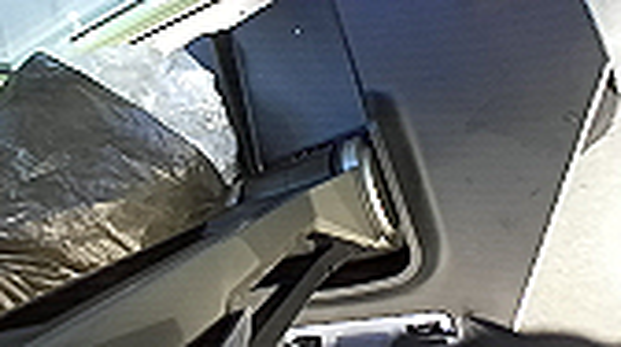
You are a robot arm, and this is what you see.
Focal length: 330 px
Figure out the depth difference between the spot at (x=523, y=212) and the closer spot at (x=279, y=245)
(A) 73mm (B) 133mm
(B)
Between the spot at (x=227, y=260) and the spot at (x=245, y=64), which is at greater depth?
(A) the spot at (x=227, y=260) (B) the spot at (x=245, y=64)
(B)
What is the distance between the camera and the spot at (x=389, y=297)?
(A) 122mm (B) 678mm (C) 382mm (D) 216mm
(C)
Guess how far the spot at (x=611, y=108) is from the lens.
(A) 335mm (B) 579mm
(A)
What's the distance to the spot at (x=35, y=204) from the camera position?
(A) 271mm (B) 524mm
(A)
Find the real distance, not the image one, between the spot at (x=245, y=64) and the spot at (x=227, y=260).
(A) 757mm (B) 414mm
(B)
